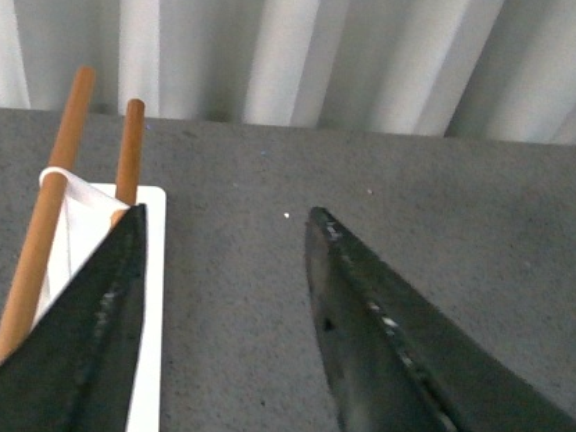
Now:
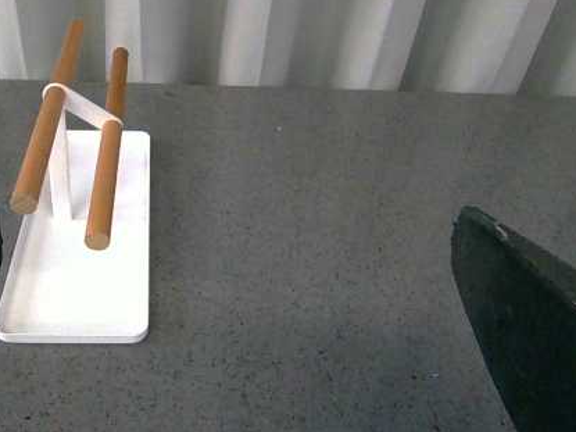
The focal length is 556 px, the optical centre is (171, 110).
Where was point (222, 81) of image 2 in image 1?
[248, 118]
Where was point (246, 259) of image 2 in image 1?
[274, 368]
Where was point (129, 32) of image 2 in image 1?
[146, 62]
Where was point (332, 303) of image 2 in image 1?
out of view
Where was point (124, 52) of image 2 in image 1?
[139, 106]
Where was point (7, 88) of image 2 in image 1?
[7, 120]
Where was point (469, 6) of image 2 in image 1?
[536, 48]
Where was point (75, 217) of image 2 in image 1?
hidden
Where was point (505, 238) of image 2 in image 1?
on the gripper
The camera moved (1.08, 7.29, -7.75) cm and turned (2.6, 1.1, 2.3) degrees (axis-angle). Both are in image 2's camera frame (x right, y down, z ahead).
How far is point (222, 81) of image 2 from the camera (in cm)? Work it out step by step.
Match in image 1: (248, 118)
Lens distortion: small
With the camera's turn undone = (248, 118) rotated by (-2.6, -1.1, -2.3) degrees = (238, 140)
Parallax in y = 140 - 81 = 59 px
Pixels from centre = 140 - 110 = 30 px
Depth = (focal length * move down - pixels from centre * move ahead) / parallax = (556 * 7.29 - 30 * (-7.75)) / 59 = (4053.24 - (-232.5)) / 59 = 4285.74 / 59 = 72.6 cm
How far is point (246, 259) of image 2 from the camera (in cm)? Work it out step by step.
Match in image 1: (274, 368)
Lens distortion: small
With the camera's turn undone = (274, 368) rotated by (-2.6, -1.1, -2.3) degrees = (276, 394)
Parallax in y = 394 - 259 = 135 px
Pixels from centre = 394 - 110 = 284 px
Depth = (focal length * move down - pixels from centre * move ahead) / parallax = (556 * 7.29 - 284 * (-7.75)) / 135 = (4053.24 - (-2201)) / 135 = 6254.24 / 135 = 46.3 cm
